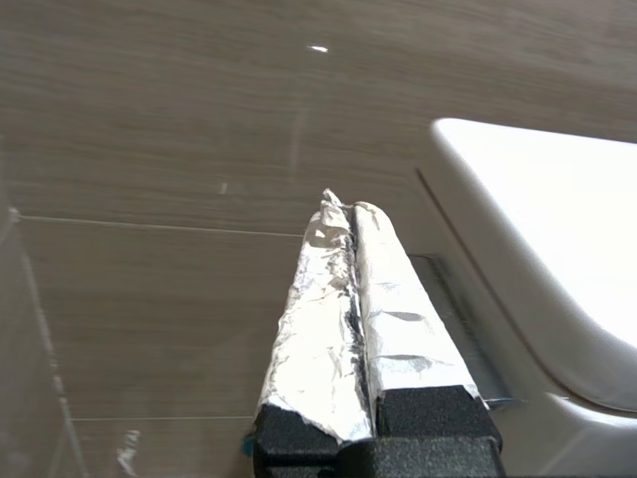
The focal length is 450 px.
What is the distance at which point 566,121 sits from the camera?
1.292 feet

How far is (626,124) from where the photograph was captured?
1.344 feet

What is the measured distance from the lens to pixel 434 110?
37.2cm

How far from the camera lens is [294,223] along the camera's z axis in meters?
0.416
